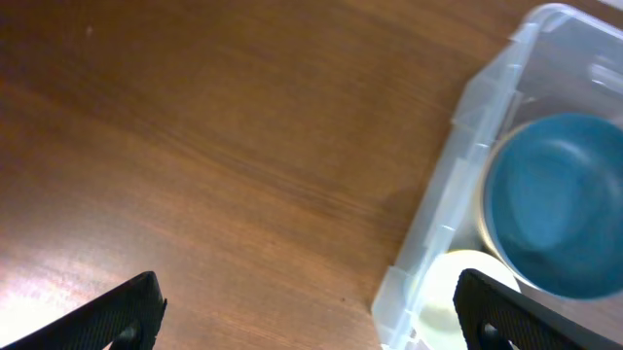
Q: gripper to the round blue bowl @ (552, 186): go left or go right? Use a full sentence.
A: Relative to the gripper, the round blue bowl @ (552, 186) is on the right.
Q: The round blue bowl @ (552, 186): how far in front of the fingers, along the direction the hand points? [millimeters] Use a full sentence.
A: For the fingertips to be even with the round blue bowl @ (552, 186), the arm must advance 275 mm.
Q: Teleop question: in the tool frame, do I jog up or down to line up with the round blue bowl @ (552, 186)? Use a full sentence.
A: To aim directly at the round blue bowl @ (552, 186), the end effector must shift, in its own frame, down.
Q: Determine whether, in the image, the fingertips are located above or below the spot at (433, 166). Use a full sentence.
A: In the image, the fingertips are below the spot at (433, 166).
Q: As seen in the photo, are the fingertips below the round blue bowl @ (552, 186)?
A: Yes.
